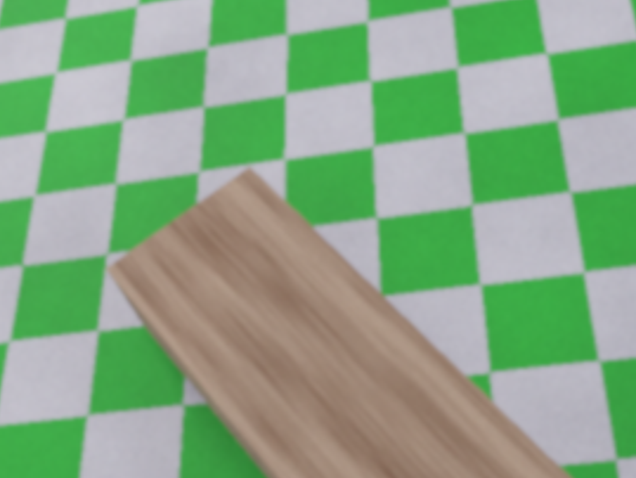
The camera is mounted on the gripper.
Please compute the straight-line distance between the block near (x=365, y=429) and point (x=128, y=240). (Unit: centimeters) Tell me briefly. Around 8.5 cm, point to point.
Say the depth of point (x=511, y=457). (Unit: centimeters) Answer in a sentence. I'd estimate 15.6 cm.
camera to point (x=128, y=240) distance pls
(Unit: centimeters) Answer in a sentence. The camera is 22.6 cm from point (x=128, y=240).
